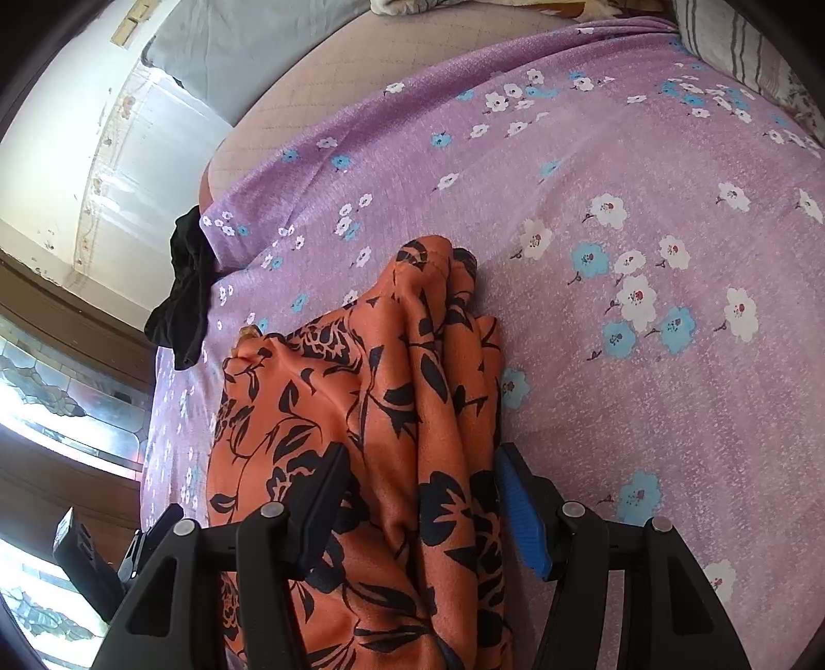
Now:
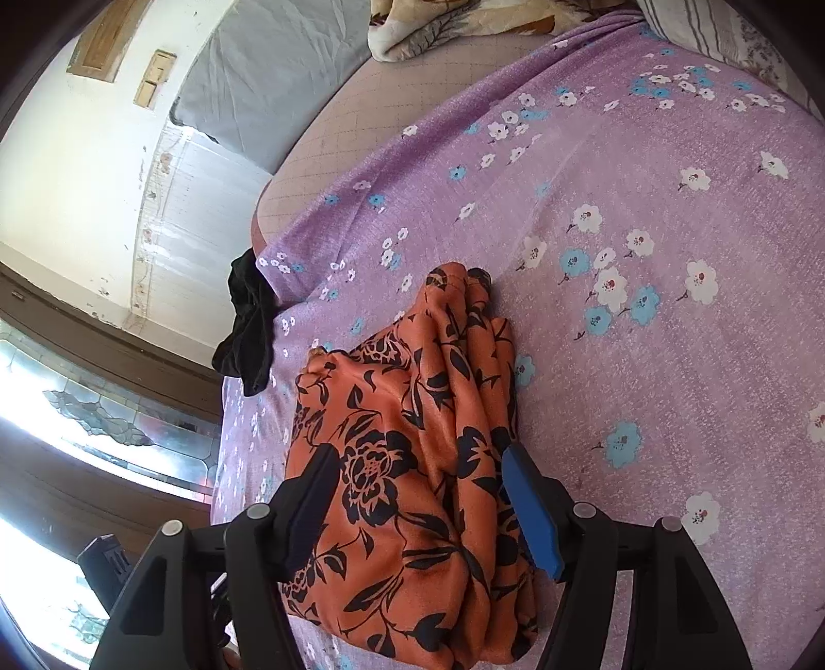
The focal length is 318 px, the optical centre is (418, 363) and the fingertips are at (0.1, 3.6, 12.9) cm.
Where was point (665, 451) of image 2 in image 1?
[689, 512]
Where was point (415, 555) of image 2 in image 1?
[373, 636]
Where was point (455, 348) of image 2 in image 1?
[430, 353]
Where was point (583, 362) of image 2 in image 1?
[597, 389]
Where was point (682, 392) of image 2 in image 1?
[713, 444]
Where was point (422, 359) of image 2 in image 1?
[381, 362]
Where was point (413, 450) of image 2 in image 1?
[362, 493]
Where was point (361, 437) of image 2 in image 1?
[294, 458]
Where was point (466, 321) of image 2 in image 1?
[445, 316]
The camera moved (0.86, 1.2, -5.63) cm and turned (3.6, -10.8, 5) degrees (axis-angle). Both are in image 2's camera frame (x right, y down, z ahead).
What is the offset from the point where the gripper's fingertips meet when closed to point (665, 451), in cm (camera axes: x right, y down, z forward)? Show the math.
Same point in image 1: (689, 512)
Lens distortion: too large to triangulate
Depth by eye ≈ 11.1 cm
Right of the camera ≈ 11.6 cm
Down from the camera ≈ 4.1 cm
From the fingertips = (right, down, depth) − fingertips = (11.6, 4.1, 11.1) − (0.1, 3.6, 12.9) = (11.5, 0.5, -1.8) cm
Between the fingers? no
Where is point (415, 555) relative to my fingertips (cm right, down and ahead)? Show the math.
Same point in image 1: (373, 636)
Lens distortion: too large to triangulate
Depth by eye ≈ 13.3 cm
Right of the camera ≈ -0.1 cm
Down from the camera ≈ 9.3 cm
From the fingertips = (right, down, depth) − fingertips = (-0.1, 9.3, 13.3) − (0.1, 3.6, 12.9) = (-0.2, 5.7, 0.4) cm
Between the fingers? no
